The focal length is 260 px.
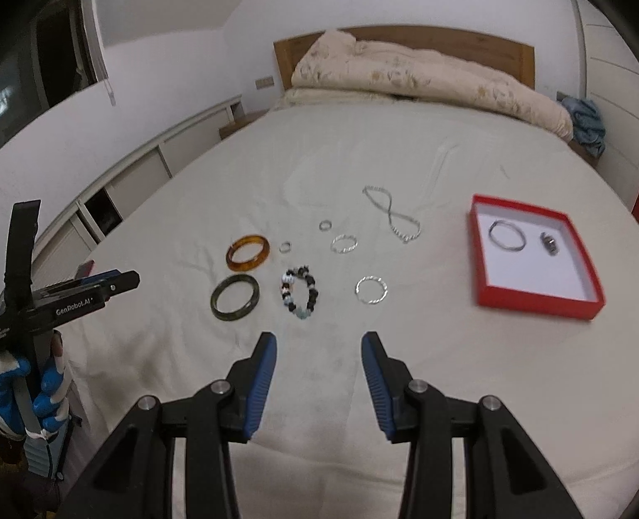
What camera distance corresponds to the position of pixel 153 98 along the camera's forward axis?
1.068 m

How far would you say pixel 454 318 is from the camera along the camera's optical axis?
10.14 inches

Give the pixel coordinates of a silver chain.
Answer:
[392, 213]

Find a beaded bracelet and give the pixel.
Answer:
[300,293]

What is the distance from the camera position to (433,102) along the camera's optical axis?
1061mm

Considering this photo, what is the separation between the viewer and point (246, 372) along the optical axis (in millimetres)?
81

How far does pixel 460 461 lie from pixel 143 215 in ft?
2.900

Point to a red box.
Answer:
(535,302)

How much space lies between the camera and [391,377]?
0.078 meters

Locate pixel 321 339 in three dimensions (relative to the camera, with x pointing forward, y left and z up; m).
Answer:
(0.271, -0.003, -0.087)

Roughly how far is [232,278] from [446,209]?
0.369 meters

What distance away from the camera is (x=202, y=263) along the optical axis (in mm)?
404

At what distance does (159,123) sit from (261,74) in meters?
0.930

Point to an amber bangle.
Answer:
(247, 252)

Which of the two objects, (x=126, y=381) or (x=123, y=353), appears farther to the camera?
(x=123, y=353)

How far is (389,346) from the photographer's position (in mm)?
252

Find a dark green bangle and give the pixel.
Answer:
[236, 296]

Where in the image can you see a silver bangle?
[507, 236]

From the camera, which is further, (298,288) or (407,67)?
(407,67)

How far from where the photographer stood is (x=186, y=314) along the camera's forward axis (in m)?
0.329

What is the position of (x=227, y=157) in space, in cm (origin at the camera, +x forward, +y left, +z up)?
(81.6, 32.4, 36.2)

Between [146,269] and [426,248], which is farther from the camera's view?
[146,269]

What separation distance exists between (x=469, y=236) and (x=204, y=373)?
0.416 metres
